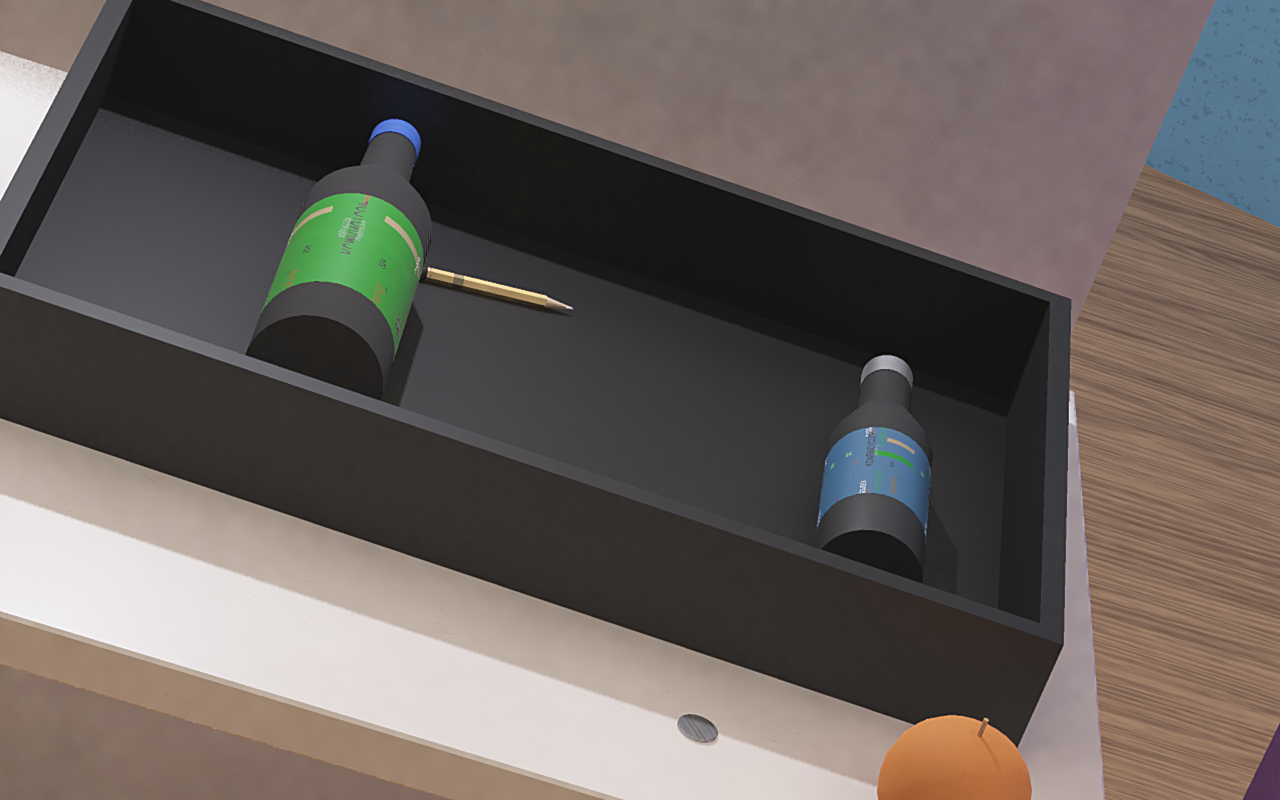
(1) Distance to the spot at pixel (1113,779) exceeds distance to the spot at pixel (897,664) by how much?
Options: 4.82 metres | 2.45 metres | 9.47 metres | 1.25 metres
Solution: 1.25 metres
(2) Distance to the spot at pixel (1195,634) exceeds distance to the spot at pixel (32,711) by how much?
Options: 0.23 metres | 0.79 metres | 0.12 metres | 0.43 metres
Solution: 0.79 metres
(3) Compute the norm of the vector from the spot at pixel (341,444) to the pencil near (490,289).
Options: 0.57 metres | 0.30 metres | 1.06 metres
Solution: 0.30 metres
(4) Depth of the pencil near (490,289) from the viewer?
Options: 0.35 metres | 1.30 metres | 0.67 metres | 2.51 metres
Solution: 2.51 metres
